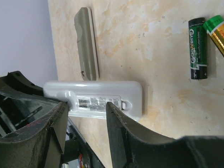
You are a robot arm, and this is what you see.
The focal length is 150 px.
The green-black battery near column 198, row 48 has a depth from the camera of 10.7 cm.
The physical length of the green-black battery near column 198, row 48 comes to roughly 4.2 cm.
